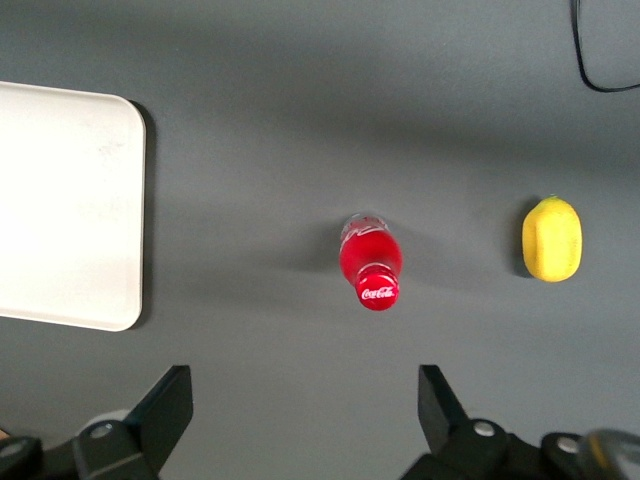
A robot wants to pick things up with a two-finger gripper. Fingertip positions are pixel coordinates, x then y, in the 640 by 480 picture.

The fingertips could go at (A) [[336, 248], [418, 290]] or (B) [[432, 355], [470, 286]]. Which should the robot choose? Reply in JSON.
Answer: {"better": "A", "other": "misses"}

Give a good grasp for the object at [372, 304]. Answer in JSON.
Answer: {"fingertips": [[338, 277], [405, 258]]}

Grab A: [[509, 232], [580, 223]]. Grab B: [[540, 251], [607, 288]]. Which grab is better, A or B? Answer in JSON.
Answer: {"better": "A", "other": "finger_hits_object"}

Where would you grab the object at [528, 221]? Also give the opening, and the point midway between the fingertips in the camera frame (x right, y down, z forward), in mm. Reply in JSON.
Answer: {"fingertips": [[503, 230], [585, 248]], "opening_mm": 89, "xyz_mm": [229, -1, 399]}

